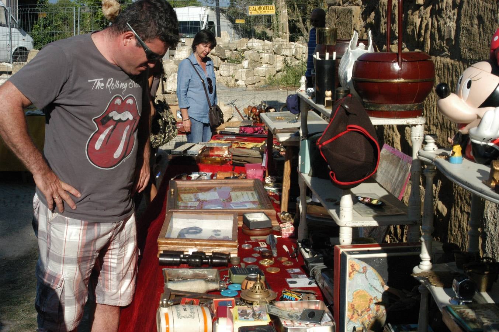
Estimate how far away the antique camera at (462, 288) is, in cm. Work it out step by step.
Edges: (462, 275), (462, 304)
True span across the line of sight: about 9.4 cm
Span in the image = 304 - 275 = 29 px
Focal length: about 490 px
Depth = focal length * true span / span in the image = 490 * 9.4 / 29 = 158.8 cm
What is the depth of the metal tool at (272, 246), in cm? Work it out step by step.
Edges: (268, 235), (277, 256)
True span across the line of sight: about 14.5 cm
Span in the image = sqrt((277 - 268)^2 + (256 - 235)^2) = 23 px
Depth = focal length * true span / span in the image = 490 * 14.5 / 23 = 308.9 cm
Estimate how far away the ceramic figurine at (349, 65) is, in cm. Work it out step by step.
Edges: (368, 30), (346, 88)
True span across the line of sight: about 31.9 cm
Span in the image = sqrt((368 - 346)^2 + (88 - 30)^2) = 62 px
Depth = focal length * true span / span in the image = 490 * 31.9 / 62 = 252.1 cm
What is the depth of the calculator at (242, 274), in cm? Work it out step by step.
Edges: (228, 276), (263, 273)
True span across the line of sight: about 18.8 cm
Span in the image = sqrt((263 - 228)^2 + (276 - 273)^2) = 35 px
Depth = focal length * true span / span in the image = 490 * 18.8 / 35 = 263.2 cm
